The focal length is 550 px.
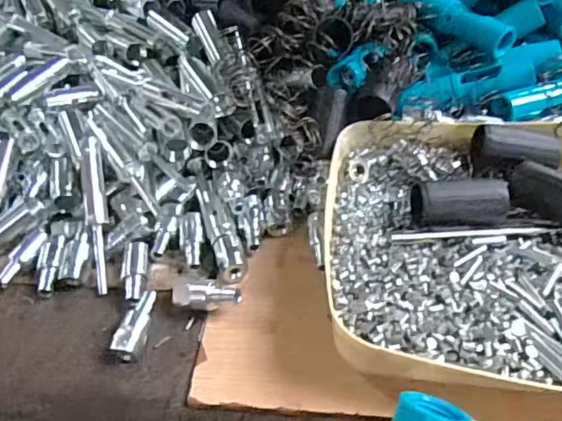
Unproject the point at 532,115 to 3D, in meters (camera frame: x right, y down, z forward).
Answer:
(0.215, -0.081, 0.467)

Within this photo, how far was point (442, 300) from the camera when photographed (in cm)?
34.8

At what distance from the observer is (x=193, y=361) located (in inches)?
14.96

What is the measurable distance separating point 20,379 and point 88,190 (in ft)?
0.496

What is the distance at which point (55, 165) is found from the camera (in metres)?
0.490

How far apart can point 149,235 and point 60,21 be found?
0.328m

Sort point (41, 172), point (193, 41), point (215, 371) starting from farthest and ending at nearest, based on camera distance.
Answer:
point (193, 41) → point (41, 172) → point (215, 371)

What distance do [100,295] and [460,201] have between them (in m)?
0.281

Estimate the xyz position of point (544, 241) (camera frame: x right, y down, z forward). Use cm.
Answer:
(18.7, 2.2, 38.9)

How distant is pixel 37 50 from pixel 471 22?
46.1cm

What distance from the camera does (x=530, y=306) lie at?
339mm

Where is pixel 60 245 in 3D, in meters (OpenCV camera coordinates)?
(-0.182, 0.029, 0.449)

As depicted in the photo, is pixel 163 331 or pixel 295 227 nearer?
pixel 163 331

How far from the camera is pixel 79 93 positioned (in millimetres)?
534

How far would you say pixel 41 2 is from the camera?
0.625m

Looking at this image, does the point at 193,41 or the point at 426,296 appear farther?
the point at 193,41

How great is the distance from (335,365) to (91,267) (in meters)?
0.211

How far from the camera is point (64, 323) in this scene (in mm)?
419

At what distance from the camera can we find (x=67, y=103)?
0.522 m

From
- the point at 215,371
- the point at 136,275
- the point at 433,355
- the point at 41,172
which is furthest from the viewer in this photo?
the point at 41,172

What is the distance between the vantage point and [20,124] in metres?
0.517

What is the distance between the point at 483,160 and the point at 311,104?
148 millimetres

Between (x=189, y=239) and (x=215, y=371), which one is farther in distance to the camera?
(x=189, y=239)
